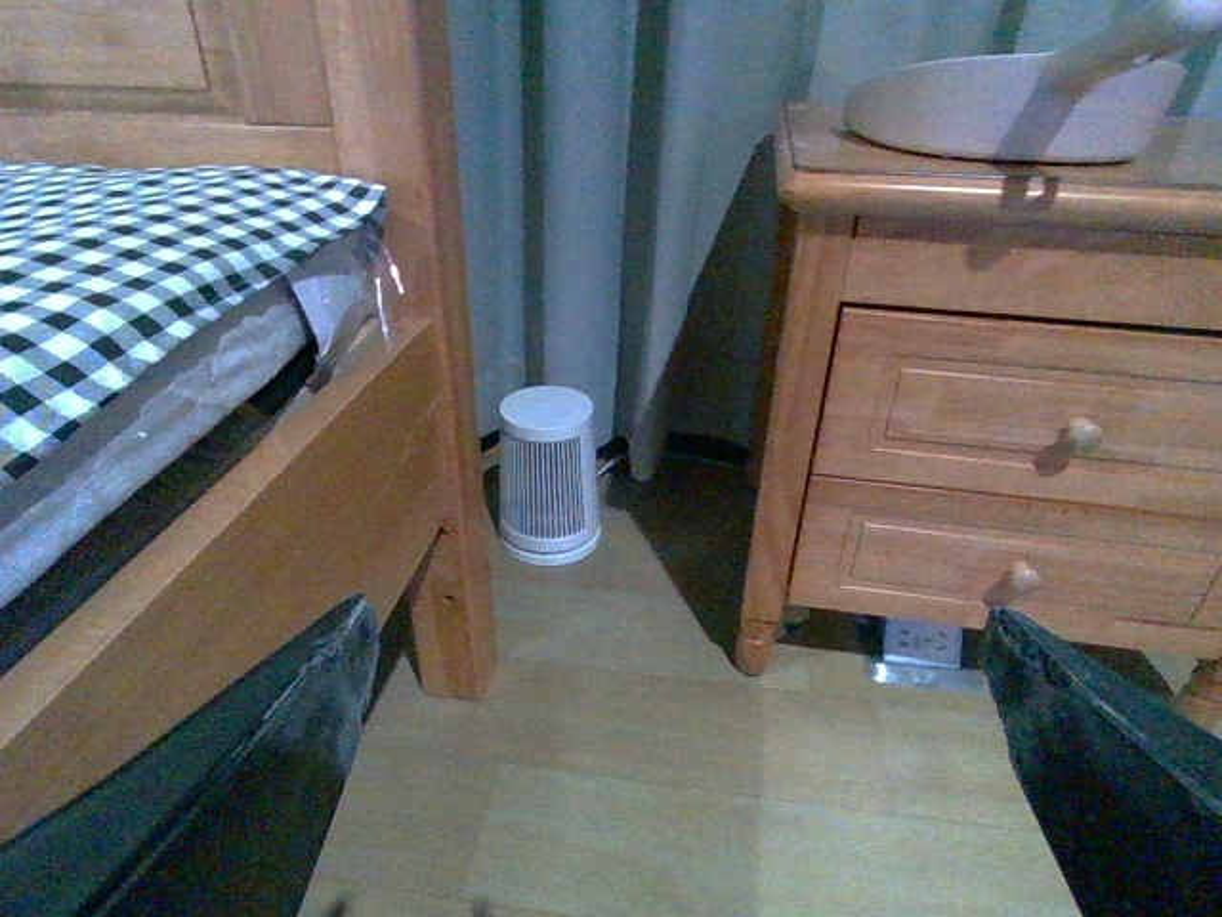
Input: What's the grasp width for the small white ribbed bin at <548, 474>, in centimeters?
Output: 11.8 centimeters
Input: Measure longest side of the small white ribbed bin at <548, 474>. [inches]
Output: 8.5 inches
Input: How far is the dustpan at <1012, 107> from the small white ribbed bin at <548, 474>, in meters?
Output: 0.563 meters
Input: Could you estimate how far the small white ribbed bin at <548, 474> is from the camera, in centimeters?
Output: 87.7 centimeters
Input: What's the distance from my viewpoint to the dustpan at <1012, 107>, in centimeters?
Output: 49.6 centimeters
